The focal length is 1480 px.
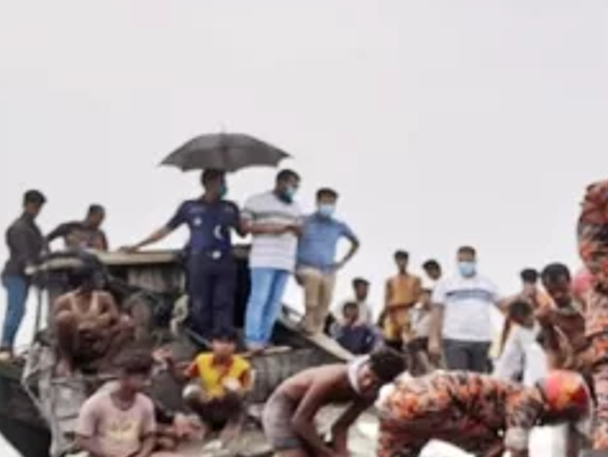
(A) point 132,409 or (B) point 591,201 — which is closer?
(B) point 591,201

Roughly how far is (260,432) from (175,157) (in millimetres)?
5742

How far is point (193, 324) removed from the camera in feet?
47.9

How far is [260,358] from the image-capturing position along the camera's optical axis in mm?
13591

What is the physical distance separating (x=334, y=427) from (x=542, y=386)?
1887 millimetres

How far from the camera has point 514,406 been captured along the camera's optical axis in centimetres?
688

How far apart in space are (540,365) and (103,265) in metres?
5.02

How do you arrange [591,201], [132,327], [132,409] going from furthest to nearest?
[132,327] > [132,409] > [591,201]

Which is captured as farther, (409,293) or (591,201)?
(409,293)

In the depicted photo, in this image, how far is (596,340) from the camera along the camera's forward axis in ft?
19.5

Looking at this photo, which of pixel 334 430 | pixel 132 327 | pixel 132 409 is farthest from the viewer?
pixel 132 327

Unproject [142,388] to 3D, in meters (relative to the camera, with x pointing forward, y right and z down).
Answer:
(10.70, -1.16, 1.16)

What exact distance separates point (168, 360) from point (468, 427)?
20.3ft

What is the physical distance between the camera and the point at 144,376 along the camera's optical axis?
10713 mm

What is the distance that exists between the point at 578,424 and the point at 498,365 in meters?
5.20

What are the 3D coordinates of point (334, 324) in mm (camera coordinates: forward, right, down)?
(16828, 354, 1100)

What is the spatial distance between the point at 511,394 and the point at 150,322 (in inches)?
317

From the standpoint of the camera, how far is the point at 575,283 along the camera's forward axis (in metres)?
9.35

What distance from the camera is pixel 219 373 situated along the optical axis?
12.1m

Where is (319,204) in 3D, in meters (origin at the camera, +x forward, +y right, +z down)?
(15.30, 0.16, -0.25)

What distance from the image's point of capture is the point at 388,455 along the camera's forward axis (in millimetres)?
7291

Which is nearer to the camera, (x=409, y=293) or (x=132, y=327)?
(x=132, y=327)

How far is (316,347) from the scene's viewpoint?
14670mm
